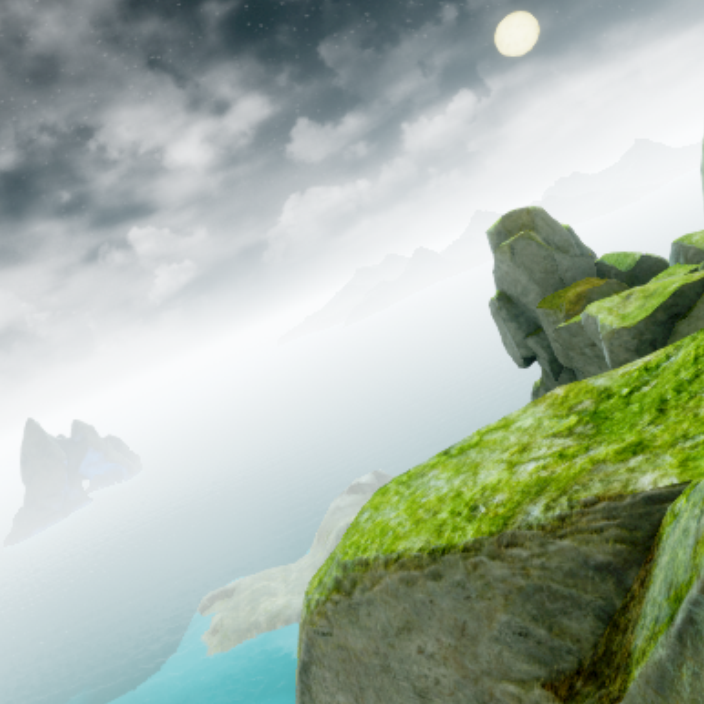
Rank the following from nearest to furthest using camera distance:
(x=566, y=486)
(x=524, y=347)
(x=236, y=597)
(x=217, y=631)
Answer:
(x=566, y=486)
(x=524, y=347)
(x=217, y=631)
(x=236, y=597)

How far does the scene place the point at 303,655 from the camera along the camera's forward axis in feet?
8.90

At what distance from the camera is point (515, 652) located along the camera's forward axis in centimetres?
207

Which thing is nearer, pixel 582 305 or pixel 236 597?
pixel 582 305

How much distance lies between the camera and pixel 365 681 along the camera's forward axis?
98.1 inches

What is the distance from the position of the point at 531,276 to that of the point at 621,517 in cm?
2314

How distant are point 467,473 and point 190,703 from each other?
7040 centimetres

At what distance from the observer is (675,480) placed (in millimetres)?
1801

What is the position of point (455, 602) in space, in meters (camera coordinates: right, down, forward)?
(0.34, 0.89, 2.18)

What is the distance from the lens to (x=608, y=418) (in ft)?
8.30

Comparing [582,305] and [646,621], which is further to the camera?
[582,305]

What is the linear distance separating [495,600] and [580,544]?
36 cm

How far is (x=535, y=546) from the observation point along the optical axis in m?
2.02

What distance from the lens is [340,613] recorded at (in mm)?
2525

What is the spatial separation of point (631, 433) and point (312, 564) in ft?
256

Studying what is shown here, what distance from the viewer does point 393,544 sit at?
94.8 inches

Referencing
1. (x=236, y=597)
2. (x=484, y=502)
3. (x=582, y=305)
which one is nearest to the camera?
(x=484, y=502)

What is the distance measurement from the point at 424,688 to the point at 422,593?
1.26 ft

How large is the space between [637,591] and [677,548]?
9.3 inches

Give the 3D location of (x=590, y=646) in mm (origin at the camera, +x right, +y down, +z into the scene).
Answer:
(699, 895, 1935)

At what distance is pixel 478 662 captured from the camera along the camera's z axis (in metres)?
2.15

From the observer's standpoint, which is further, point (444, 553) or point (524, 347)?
point (524, 347)

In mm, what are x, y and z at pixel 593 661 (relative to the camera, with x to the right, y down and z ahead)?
(697, 921, 1900)
